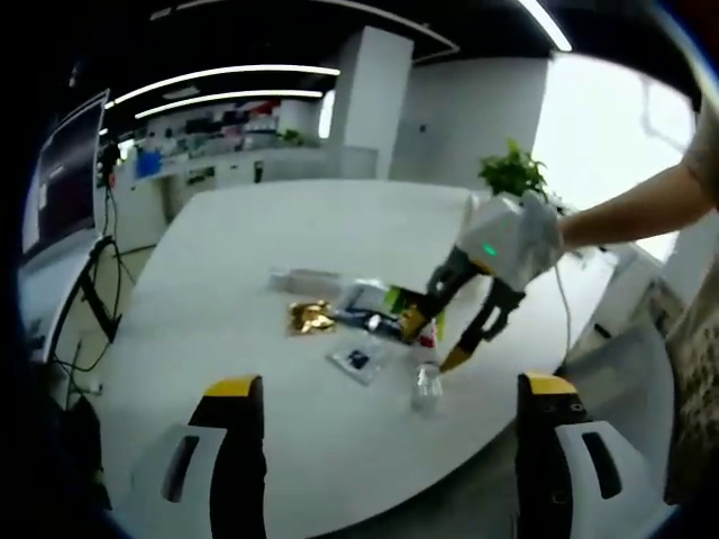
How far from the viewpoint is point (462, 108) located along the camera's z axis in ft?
7.539

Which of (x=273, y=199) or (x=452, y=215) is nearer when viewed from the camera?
(x=273, y=199)

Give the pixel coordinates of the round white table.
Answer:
(280,257)

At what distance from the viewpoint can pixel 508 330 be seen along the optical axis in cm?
34.7

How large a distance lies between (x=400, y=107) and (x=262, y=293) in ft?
9.811

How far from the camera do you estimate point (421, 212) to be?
81.3 cm

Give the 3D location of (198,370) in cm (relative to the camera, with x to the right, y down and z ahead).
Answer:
(-21.7, 11.0, 20.2)

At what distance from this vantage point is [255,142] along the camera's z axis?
148.45 inches

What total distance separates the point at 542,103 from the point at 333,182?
91.82 inches

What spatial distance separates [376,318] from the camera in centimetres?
32.8

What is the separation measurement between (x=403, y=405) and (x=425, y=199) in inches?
36.95

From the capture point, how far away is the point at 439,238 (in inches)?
24.86

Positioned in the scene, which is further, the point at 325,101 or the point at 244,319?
the point at 325,101

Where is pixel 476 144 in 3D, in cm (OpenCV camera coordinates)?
(110.7, -155.6, 234.3)

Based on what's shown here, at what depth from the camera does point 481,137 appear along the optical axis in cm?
226.6

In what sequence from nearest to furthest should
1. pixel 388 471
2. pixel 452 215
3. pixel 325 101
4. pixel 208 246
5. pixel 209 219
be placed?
pixel 388 471 → pixel 208 246 → pixel 209 219 → pixel 452 215 → pixel 325 101

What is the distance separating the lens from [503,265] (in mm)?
164

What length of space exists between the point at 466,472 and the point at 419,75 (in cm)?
399.7
